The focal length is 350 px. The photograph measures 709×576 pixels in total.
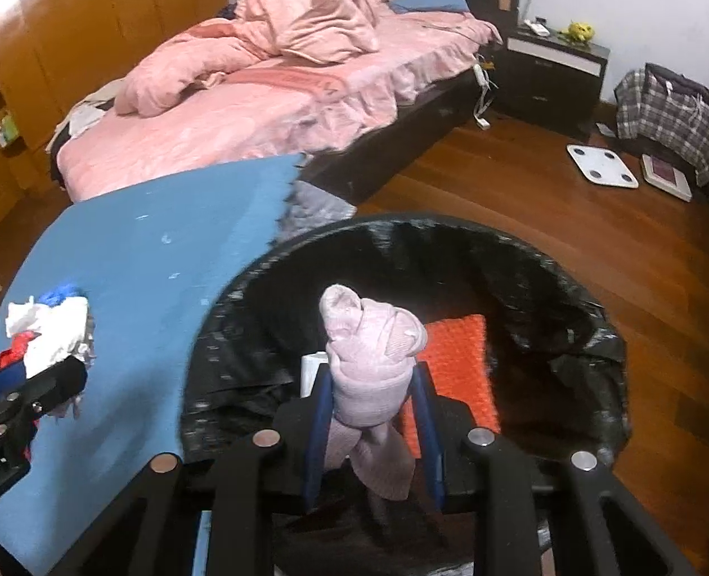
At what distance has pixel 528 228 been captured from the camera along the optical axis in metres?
1.012

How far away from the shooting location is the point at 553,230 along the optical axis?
993 mm

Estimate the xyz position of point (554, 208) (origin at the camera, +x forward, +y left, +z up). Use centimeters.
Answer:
(105.2, -70.5, 28.0)

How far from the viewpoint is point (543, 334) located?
287 millimetres

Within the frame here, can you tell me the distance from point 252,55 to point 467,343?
1270mm

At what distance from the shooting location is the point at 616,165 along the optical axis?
3.786 ft

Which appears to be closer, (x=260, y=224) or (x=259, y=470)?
(x=259, y=470)

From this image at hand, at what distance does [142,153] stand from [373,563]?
0.925m

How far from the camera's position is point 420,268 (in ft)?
1.182

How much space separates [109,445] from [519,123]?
6.108 ft

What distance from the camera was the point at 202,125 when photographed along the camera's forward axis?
74.8 centimetres

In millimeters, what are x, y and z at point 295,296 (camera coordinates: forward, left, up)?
(335, 58, -9)

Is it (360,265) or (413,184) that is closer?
(360,265)

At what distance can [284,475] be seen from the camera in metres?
0.067

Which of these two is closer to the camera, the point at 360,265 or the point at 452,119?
the point at 360,265

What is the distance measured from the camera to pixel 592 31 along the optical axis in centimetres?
103.4

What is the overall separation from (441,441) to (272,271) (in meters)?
0.264

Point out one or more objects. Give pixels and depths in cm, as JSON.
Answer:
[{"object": "black-lined trash bin", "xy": [584, 328], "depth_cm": 23.6}, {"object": "knotted pink sock", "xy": [372, 351], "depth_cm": 11.7}]
